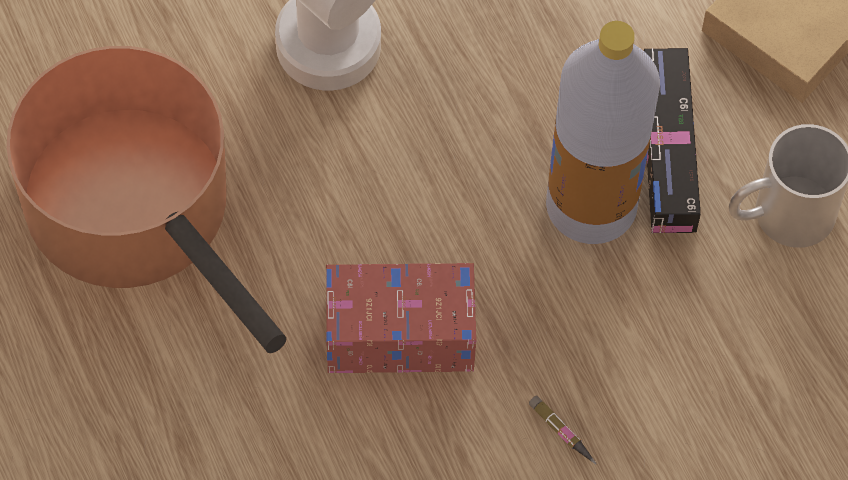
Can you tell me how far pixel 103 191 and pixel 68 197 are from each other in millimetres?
34

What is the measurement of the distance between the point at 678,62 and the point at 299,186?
386 millimetres

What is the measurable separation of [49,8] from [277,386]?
470 mm

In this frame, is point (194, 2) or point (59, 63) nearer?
point (59, 63)

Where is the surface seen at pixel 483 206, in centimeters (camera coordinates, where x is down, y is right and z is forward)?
(-3.2, 5.7, 268.6)

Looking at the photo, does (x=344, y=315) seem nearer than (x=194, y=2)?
Yes

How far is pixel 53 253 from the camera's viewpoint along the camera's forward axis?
262.2 cm

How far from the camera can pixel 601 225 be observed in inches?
103.79

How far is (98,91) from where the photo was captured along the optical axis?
2686mm

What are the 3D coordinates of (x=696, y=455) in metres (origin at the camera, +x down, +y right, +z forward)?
(0.198, 0.250, 2.573)

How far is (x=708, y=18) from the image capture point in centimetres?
275.1

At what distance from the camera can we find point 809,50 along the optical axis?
272.5 cm

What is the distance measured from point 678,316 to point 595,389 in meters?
0.110

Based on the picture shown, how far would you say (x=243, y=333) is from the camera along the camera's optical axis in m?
2.621

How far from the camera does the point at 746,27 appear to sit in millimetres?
2736

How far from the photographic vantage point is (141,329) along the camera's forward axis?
2.621 m
